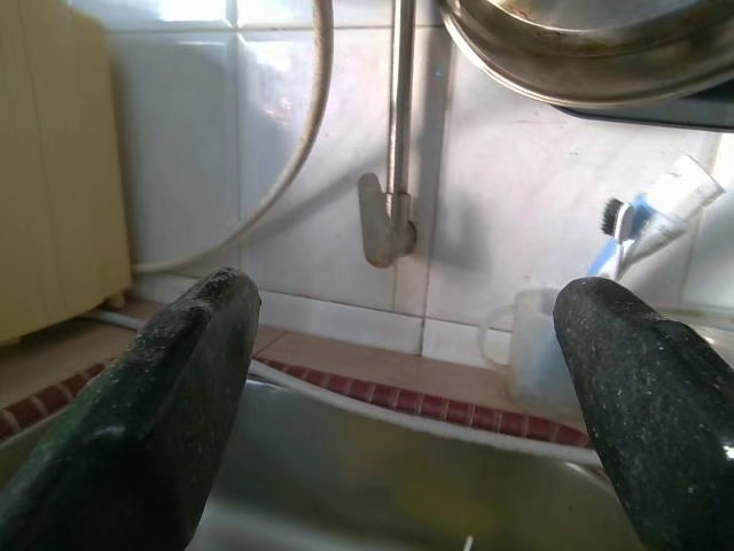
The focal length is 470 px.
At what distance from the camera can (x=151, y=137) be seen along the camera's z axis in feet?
1.51

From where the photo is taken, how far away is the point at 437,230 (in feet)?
1.29

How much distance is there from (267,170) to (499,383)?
279 millimetres

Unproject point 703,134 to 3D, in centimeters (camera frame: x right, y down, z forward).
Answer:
(23.3, -9.2, 31.8)

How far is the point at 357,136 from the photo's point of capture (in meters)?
0.40

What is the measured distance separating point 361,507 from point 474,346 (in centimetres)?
16.2

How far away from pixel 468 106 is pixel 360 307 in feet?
0.65

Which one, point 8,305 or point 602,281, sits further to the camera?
point 8,305

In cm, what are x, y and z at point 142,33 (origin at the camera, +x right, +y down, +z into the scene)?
(-21.5, -22.4, 44.1)

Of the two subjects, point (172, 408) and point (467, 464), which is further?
point (467, 464)

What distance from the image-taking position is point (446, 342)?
41.2 cm

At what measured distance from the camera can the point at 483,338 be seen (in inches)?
15.75

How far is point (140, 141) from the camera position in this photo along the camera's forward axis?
0.47 meters

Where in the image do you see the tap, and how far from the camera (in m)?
(390,219), 0.332 m

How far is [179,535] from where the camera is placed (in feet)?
0.21

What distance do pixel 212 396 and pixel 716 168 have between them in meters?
0.38

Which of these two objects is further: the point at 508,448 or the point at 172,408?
the point at 508,448

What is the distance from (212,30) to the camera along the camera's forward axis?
41.9 cm
